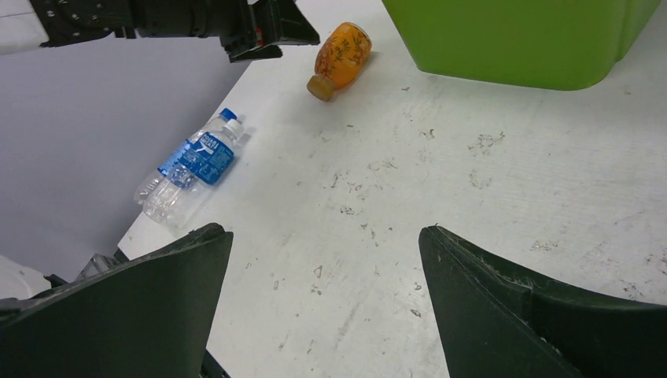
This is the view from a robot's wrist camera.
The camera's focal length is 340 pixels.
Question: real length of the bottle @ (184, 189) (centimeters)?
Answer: Around 21.8 centimeters, longest side.

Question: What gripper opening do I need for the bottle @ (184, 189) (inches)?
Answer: I'd say 2.8 inches.

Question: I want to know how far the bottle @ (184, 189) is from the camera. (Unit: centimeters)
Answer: The depth is 61.2 centimeters.

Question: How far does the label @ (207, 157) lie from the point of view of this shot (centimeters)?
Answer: 56.5 centimeters, roughly.

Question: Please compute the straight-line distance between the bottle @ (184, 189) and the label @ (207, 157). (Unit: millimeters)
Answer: I'd say 91 millimeters.

